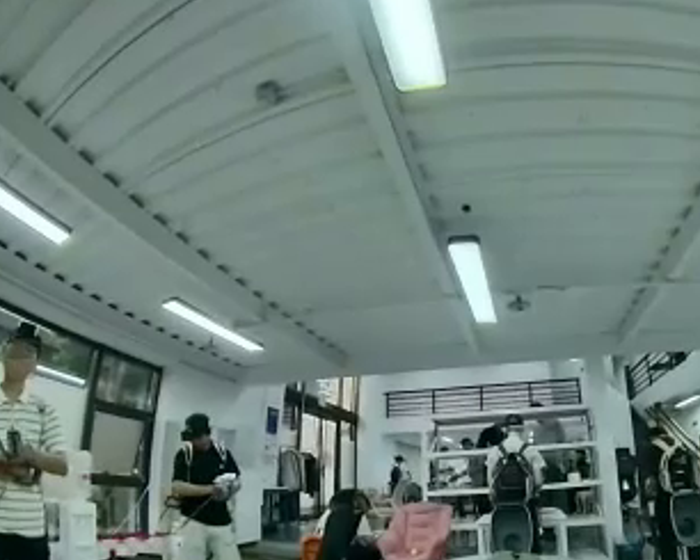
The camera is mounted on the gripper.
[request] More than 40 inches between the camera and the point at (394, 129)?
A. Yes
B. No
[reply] A
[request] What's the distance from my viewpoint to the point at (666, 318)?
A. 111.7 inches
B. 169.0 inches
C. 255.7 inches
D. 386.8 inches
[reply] A
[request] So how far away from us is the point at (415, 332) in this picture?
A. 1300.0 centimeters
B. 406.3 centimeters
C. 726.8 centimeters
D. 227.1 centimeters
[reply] B
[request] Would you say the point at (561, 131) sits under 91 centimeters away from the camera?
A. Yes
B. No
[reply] B
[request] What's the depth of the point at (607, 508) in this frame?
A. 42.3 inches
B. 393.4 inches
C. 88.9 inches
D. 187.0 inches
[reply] C
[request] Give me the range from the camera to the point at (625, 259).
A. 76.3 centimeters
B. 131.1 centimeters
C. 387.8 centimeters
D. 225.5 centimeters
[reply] D
